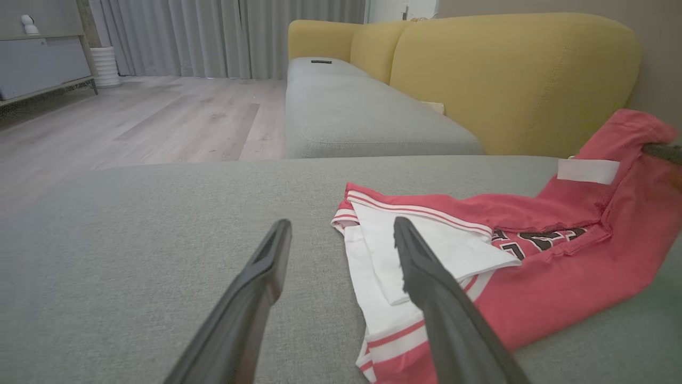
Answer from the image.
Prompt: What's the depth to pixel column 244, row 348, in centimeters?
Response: About 6.1 cm

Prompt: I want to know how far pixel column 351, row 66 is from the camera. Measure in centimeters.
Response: About 194.0 cm

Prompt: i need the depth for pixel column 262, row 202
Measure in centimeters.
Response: About 32.3 cm

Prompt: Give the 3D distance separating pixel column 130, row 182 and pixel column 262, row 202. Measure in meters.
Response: About 0.211 m

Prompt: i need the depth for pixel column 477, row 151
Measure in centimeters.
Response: About 76.3 cm

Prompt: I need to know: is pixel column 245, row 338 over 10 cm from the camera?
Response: No

